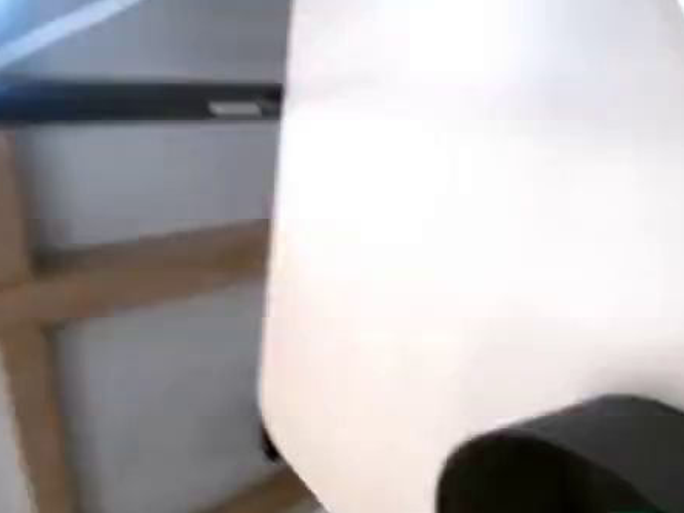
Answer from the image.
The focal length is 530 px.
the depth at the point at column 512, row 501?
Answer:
About 297mm.
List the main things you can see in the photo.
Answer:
White panel or tabletop, wooden beams, dark bar, dark curved object
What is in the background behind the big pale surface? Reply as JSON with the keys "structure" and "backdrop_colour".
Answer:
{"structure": "wooden beams", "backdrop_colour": "grey"}
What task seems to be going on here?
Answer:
No clear task can be made out, as the view is blurry and mostly shows a blank white surface.
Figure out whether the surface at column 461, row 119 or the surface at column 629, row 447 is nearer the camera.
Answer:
The surface at column 629, row 447.
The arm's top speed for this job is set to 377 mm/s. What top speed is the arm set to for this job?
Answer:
The arm's top speed is set to 377 mm/s.
